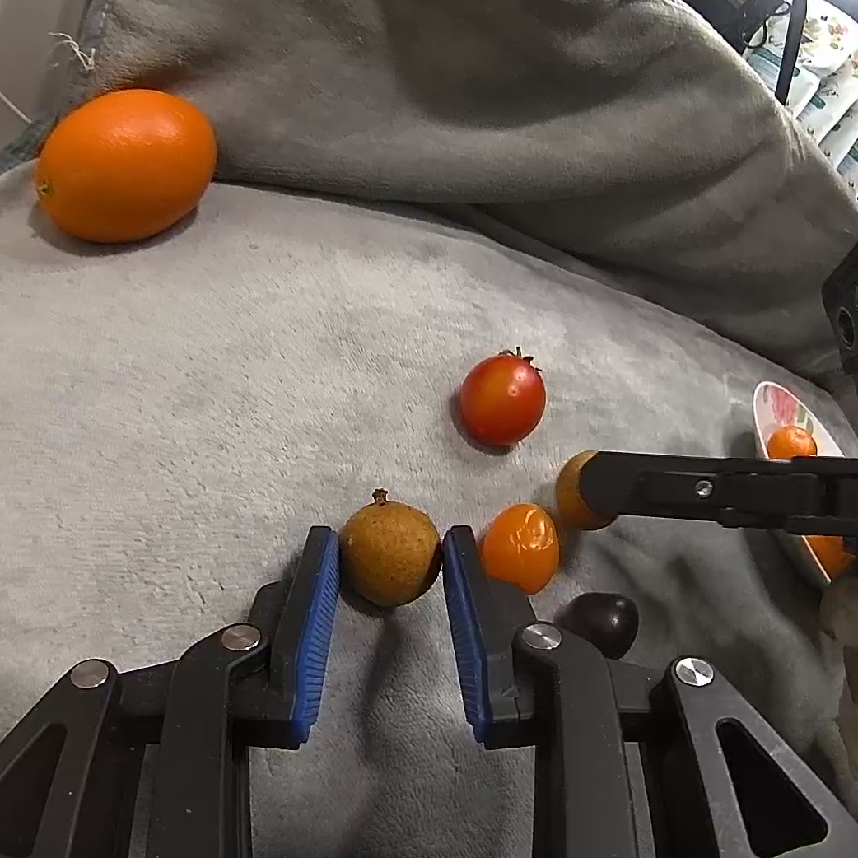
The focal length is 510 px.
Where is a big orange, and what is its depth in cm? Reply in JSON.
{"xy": [128, 163], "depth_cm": 14.7}
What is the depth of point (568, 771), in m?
0.050
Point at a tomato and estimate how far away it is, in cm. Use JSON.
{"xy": [504, 397], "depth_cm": 17.2}
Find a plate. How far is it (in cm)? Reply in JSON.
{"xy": [778, 408], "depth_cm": 28.0}
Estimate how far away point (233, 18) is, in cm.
17.5
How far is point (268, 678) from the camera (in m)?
0.074
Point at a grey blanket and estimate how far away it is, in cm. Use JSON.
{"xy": [55, 453], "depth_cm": 11.6}
